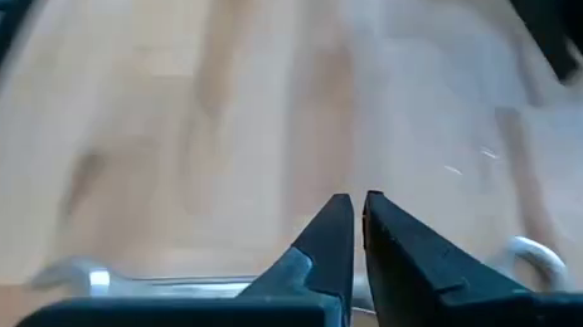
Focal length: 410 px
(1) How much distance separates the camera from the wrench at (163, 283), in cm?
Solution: 15.0 centimeters.
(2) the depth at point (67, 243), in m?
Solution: 0.162 meters.
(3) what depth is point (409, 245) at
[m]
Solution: 0.073 meters.
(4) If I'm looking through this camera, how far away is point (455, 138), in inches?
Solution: 6.4 inches.
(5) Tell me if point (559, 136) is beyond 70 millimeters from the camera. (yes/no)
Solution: Yes.
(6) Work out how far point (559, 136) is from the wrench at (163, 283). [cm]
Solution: 16.4 centimeters.
